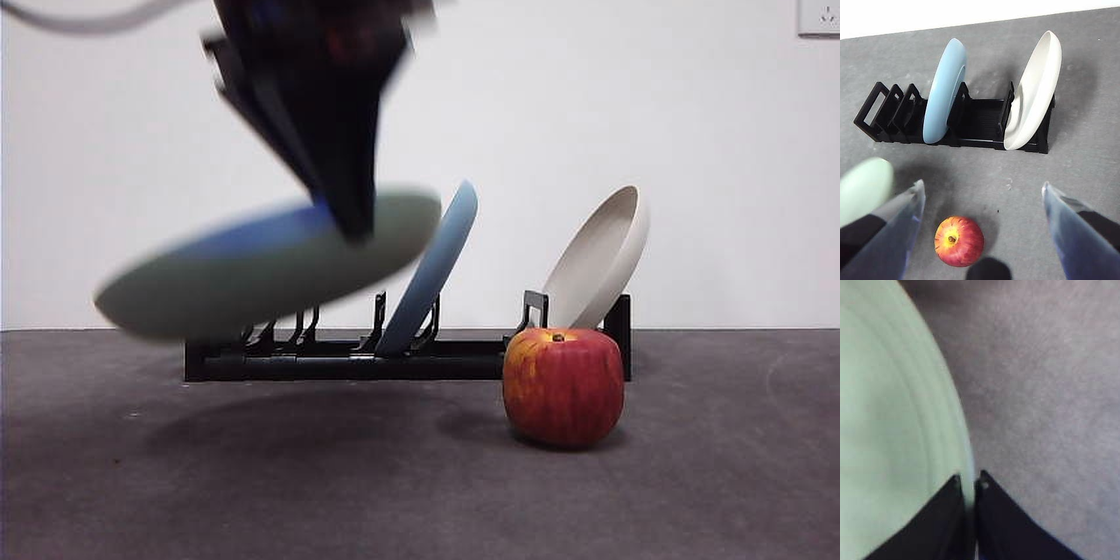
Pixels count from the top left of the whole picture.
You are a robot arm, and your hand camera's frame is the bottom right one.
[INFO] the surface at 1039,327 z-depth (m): 0.25
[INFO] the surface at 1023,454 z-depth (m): 0.26
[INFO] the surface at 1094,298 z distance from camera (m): 0.25
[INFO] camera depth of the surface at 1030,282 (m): 0.25
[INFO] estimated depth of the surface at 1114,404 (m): 0.25
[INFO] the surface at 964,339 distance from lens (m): 0.26
